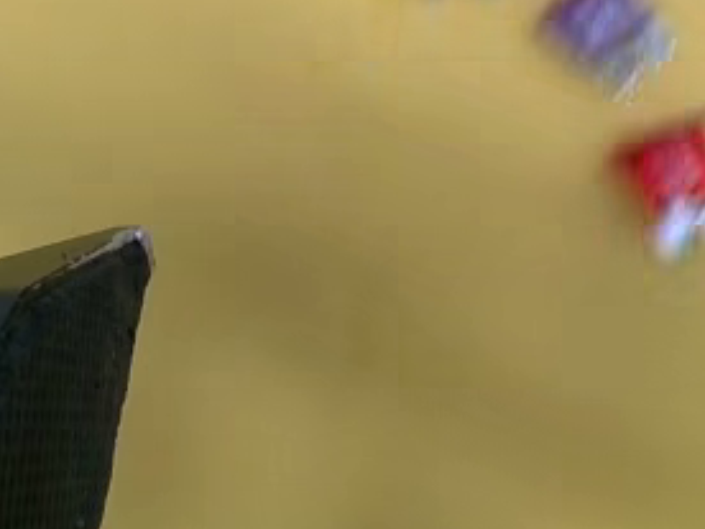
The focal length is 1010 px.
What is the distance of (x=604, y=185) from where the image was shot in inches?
6.16

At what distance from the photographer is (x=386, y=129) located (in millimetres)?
156

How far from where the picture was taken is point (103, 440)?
0.091 meters

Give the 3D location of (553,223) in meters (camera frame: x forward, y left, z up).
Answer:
(0.152, -0.031, 0.006)

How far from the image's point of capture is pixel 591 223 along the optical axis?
0.153 metres

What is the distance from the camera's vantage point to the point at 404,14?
165 mm

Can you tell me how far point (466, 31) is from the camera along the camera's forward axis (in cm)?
16.5

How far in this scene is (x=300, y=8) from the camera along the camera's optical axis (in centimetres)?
16.2

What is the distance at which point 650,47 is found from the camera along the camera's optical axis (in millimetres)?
168

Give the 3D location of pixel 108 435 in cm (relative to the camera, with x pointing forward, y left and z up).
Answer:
(9.3, 2.2, -1.5)

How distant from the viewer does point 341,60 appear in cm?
16.0
